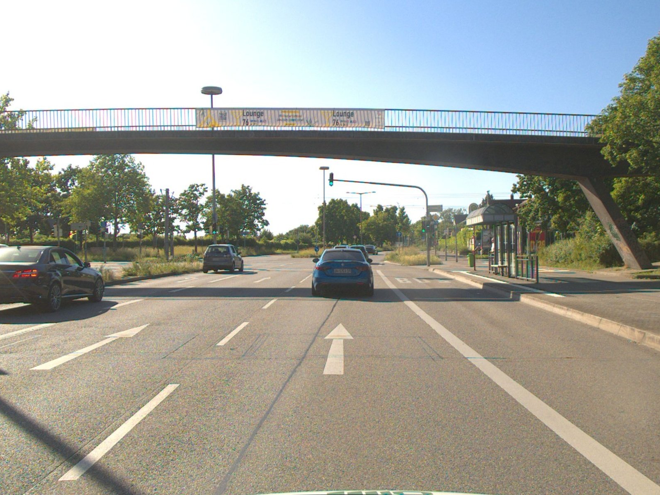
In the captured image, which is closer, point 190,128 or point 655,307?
point 655,307

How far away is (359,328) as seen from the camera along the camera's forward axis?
490 inches

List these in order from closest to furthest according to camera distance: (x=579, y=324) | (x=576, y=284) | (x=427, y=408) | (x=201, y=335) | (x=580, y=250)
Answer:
1. (x=427, y=408)
2. (x=201, y=335)
3. (x=579, y=324)
4. (x=576, y=284)
5. (x=580, y=250)

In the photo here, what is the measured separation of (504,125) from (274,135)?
11272mm

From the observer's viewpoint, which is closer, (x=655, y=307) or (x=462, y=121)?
(x=655, y=307)

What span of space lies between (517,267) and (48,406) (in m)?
23.2

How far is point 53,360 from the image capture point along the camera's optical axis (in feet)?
31.1

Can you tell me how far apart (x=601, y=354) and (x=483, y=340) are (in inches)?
78.2

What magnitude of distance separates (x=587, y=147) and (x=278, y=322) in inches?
779

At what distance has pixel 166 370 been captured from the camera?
8.48 metres

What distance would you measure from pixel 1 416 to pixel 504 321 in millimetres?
9549

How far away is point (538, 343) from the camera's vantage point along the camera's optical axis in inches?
409

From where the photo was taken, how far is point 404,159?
98.3 ft

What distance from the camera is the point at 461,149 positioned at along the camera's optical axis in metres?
29.1

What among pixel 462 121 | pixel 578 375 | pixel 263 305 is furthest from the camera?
pixel 462 121

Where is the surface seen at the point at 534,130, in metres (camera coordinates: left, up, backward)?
(-8.62, 4.70, -27.89)

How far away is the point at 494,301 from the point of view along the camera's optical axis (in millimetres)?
17514

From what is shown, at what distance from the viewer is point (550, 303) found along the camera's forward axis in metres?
16.1

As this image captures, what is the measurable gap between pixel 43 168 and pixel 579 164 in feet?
100

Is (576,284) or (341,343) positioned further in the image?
(576,284)

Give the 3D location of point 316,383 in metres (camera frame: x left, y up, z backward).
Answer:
(0.16, -1.49, -7.68)

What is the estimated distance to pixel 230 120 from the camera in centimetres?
2808

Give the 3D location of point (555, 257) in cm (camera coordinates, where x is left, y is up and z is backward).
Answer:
(-1336, -58, -3913)
